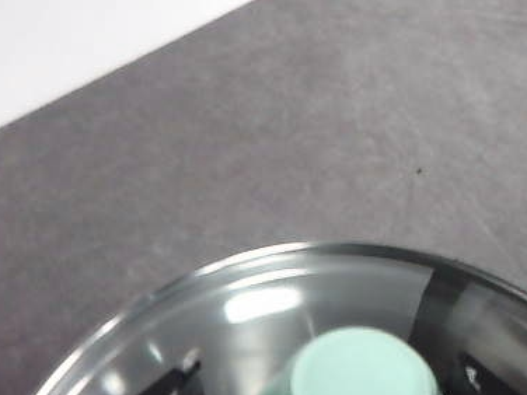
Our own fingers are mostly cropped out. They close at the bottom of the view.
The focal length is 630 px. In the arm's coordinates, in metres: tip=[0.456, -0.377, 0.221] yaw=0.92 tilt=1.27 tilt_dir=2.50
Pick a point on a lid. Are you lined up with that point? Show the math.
Lid: pixel (251, 307)
Spot straight below the gripper: (333, 376)
Gap right in the picture: about -0.026 m
Gap up in the picture: about 0.061 m
Picture right, in the arm's axes = (cos(yaw), sin(yaw)) = (cos(0.92), sin(0.92)) = (0.606, 0.796)
Picture up, in the arm's axes = (-sin(yaw), cos(yaw)) = (-0.796, 0.606)
Move = gap right * picture right + gap up * picture up = -0.026 * (0.606, 0.796) + 0.061 * (-0.796, 0.606) = (-0.064, 0.016) m
Target = tip + move = (0.456, -0.377) + (-0.064, 0.016) = (0.392, -0.361) m
Distance to move = sqrt((-0.064)^2 + 0.016^2) = 0.066 m
Lined up (within 0.02 m)? 0.066 >= 0.02, so no
